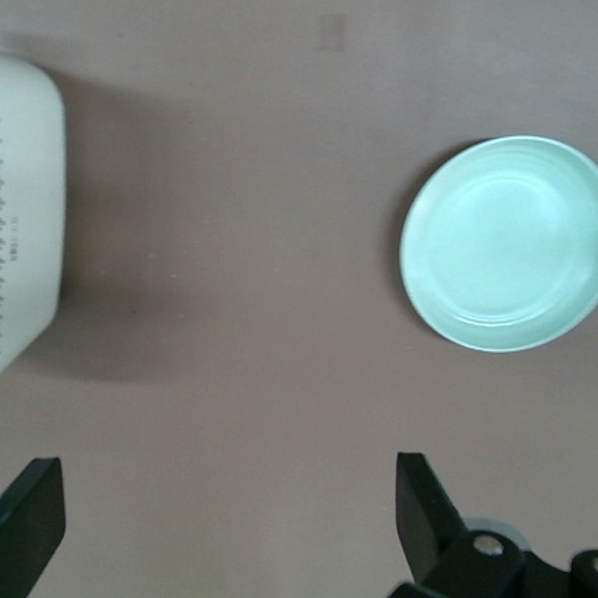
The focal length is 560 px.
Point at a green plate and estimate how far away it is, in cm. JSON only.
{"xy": [511, 246], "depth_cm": 51.7}
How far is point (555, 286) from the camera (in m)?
0.53
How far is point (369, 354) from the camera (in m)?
0.55
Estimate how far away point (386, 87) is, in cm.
48.8
